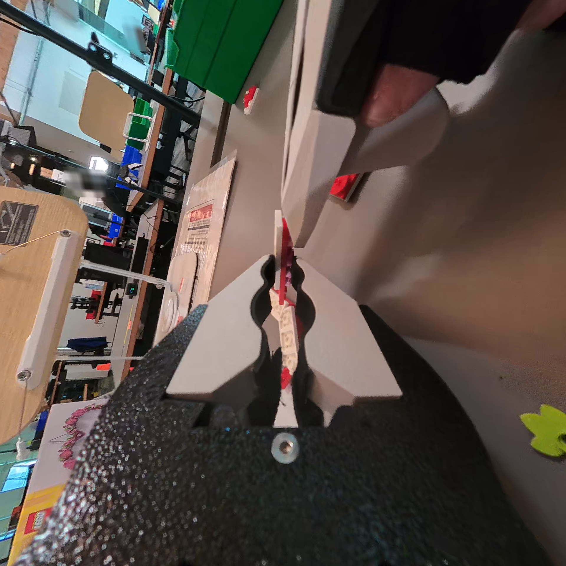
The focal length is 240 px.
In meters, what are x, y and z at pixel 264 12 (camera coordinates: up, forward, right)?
(0.351, 0.308, -0.024)

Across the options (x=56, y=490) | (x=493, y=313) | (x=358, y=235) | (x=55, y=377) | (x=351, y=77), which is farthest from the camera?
(x=55, y=377)

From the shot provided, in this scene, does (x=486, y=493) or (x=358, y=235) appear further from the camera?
(x=358, y=235)

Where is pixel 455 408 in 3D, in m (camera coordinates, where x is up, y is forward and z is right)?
(-0.032, 0.061, 0.044)

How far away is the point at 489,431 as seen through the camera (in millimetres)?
92

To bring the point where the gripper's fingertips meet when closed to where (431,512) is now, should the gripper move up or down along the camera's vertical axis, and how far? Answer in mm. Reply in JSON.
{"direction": "down", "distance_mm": 55}

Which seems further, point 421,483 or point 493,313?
point 493,313

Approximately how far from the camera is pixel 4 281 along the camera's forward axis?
0.311 meters

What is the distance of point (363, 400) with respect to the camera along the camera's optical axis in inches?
2.48

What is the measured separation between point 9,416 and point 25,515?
0.350 ft

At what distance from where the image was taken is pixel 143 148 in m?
1.791

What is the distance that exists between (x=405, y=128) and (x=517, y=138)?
0.182 ft

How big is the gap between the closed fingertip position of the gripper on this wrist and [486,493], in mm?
126

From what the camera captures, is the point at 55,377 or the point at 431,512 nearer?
the point at 431,512

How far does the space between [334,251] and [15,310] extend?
0.409 metres

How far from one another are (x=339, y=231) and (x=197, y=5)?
34.7 cm

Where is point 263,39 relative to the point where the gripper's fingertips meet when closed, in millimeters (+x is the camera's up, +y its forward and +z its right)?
(325, 179, -27)

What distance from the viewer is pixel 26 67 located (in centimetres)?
462.5

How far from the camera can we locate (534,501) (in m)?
0.080

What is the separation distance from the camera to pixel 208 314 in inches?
3.54

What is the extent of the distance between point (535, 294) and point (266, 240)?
192mm

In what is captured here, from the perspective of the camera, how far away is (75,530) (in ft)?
0.134

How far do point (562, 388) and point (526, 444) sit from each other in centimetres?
2.3

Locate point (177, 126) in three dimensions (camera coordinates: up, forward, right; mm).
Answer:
(1041, 1578, -699)

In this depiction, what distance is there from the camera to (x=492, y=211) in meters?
0.104

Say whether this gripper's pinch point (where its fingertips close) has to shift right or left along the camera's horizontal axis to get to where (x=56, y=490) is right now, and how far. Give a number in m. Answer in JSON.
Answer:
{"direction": "left", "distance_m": 0.274}

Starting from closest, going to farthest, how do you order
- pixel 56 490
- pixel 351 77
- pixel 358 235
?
1. pixel 351 77
2. pixel 358 235
3. pixel 56 490
